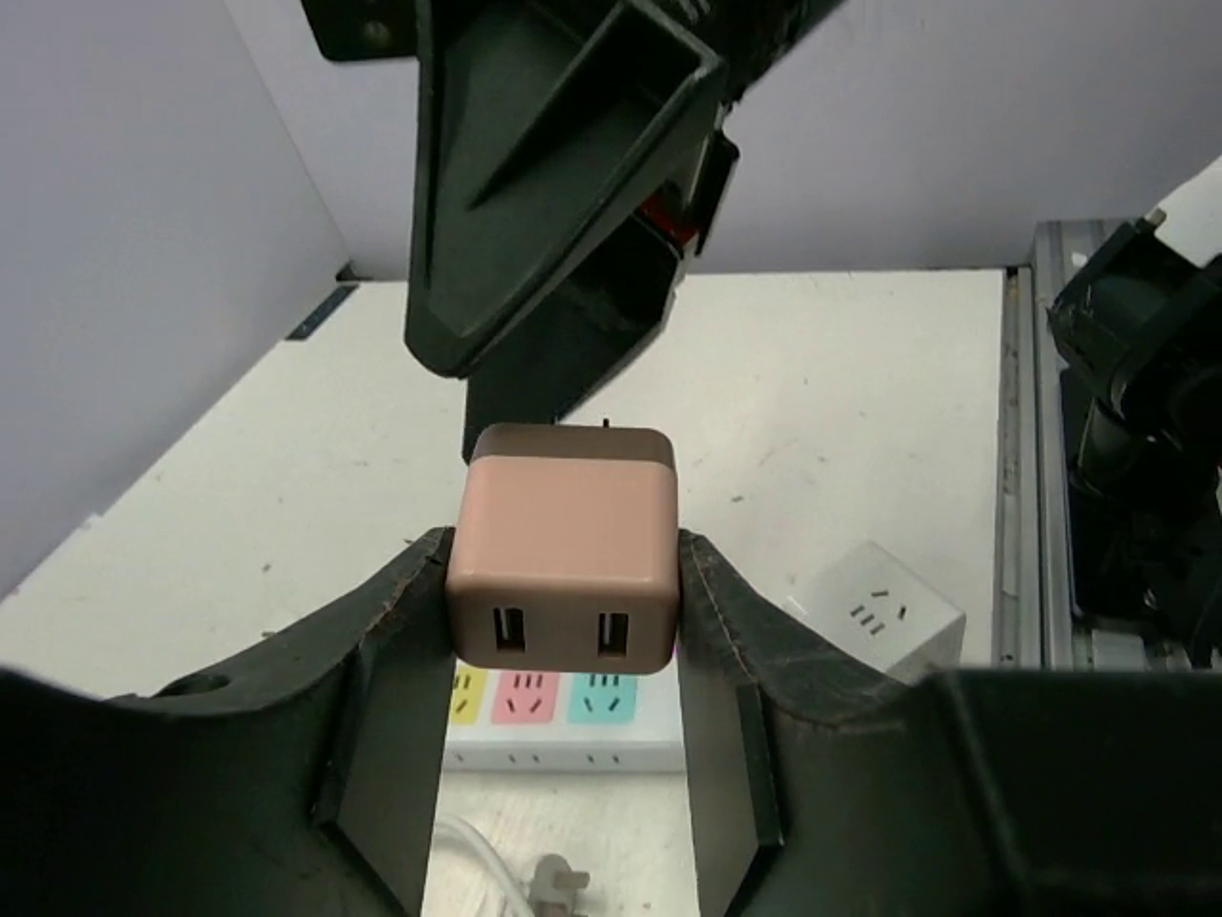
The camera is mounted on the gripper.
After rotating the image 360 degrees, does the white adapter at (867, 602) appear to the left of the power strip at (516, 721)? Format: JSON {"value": "no"}
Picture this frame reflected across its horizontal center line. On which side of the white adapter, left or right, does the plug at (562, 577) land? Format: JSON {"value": "left"}
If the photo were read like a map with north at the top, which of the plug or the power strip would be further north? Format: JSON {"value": "the plug"}
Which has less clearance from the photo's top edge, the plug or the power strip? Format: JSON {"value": "the plug"}
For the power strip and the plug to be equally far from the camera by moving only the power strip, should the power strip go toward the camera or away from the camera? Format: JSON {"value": "toward the camera"}
